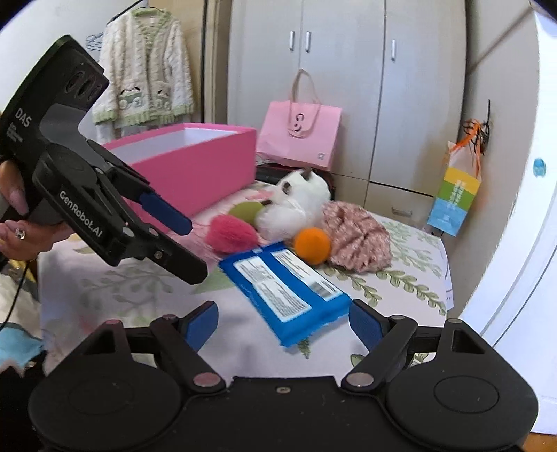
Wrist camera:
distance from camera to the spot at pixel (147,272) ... 26.3 cm
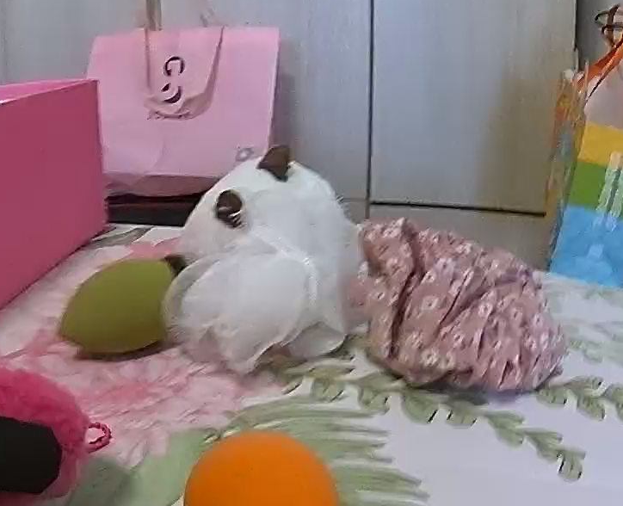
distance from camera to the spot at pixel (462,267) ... 24.1 cm
